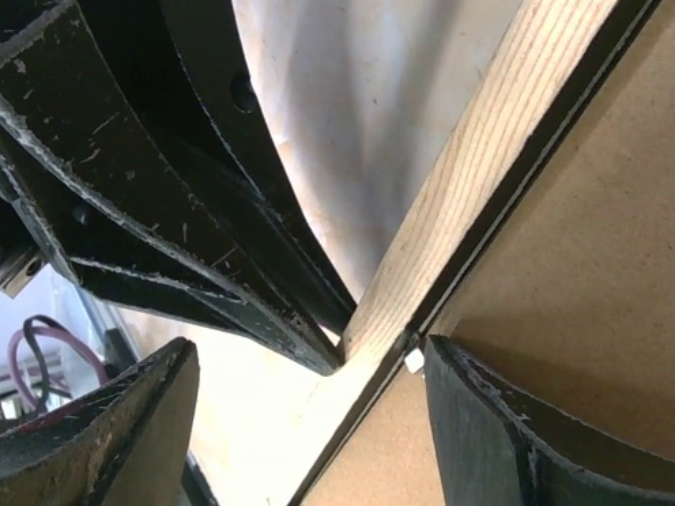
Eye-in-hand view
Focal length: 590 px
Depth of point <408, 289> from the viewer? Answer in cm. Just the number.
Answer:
14.1
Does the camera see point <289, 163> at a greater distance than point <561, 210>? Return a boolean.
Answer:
true
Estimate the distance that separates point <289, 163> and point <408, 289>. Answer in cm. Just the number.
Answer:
8.7
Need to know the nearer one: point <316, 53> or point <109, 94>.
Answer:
point <109, 94>
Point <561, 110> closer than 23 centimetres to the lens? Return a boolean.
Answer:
true
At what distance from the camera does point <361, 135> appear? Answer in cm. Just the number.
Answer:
17.4
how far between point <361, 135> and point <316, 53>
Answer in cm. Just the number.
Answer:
3.2
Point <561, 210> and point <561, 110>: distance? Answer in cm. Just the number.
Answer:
1.9
